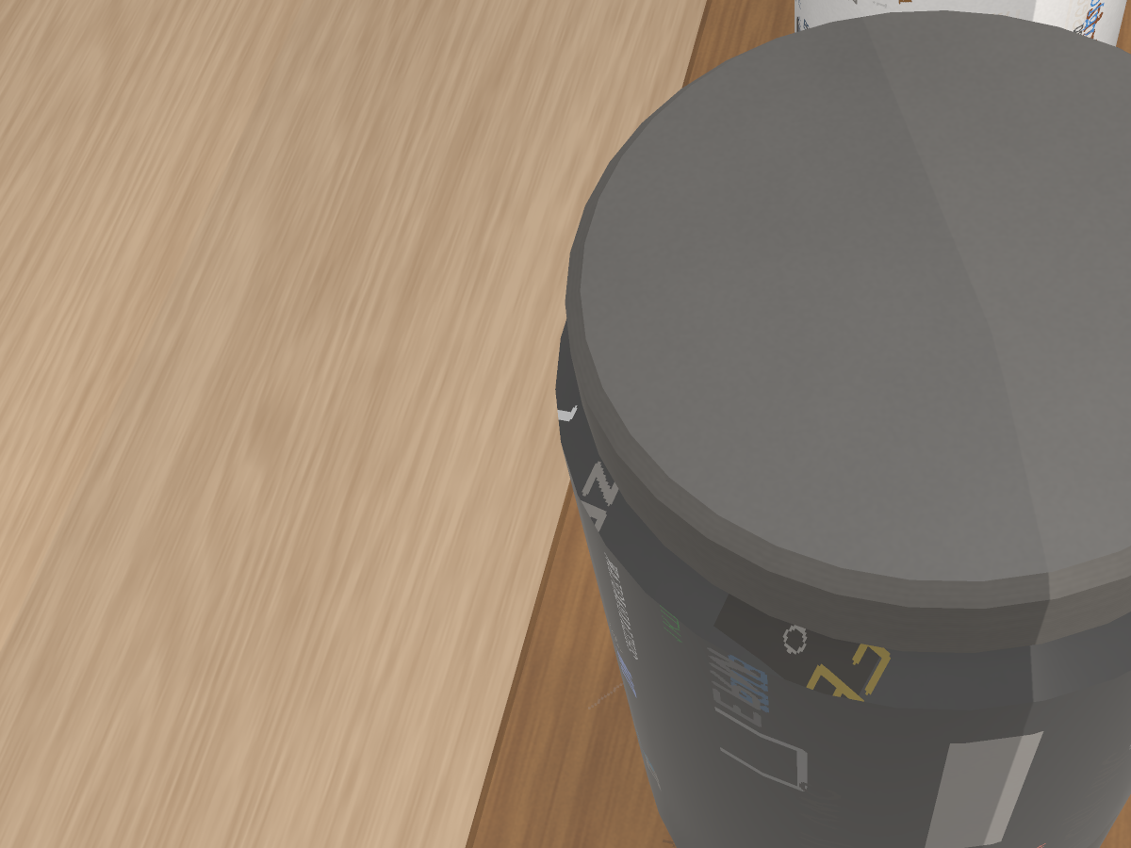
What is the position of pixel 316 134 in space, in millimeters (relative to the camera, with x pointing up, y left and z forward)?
(280, 241, 1469)

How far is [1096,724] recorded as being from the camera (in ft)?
0.570

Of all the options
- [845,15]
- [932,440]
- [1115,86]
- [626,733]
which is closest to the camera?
[932,440]

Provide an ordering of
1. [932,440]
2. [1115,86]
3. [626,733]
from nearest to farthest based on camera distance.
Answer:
1. [932,440]
2. [1115,86]
3. [626,733]

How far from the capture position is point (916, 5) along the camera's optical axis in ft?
1.016

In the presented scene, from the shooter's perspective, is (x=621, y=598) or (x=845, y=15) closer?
(x=621, y=598)

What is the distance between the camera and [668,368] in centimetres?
16.6

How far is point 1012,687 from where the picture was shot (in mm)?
161

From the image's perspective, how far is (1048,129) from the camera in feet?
0.578

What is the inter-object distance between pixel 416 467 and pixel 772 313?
43.26 inches

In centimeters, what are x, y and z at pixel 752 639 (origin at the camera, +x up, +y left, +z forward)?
(-2.4, -2.1, 16.7)

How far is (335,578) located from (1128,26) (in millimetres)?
917

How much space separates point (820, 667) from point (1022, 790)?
0.137 ft

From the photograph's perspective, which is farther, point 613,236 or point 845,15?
point 845,15

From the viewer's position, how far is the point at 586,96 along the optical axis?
1.449 metres

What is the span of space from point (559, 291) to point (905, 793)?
1.157m

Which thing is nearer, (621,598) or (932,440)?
(932,440)

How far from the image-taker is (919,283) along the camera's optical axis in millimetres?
167

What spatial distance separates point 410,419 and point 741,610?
1124mm

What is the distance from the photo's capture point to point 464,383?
1.294 metres

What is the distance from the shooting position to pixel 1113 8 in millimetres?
324

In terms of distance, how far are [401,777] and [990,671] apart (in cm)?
99.8

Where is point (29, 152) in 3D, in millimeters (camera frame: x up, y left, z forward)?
(270, 532, 1508)
